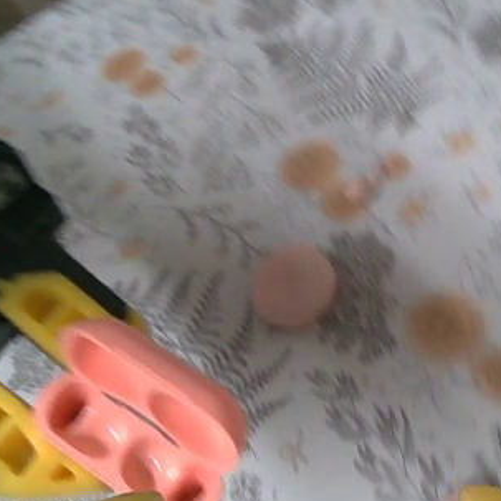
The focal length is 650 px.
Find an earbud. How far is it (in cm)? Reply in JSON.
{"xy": [356, 189], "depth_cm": 40.5}
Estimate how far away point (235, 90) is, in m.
0.485
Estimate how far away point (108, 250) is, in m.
0.436
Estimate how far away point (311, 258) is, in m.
0.367
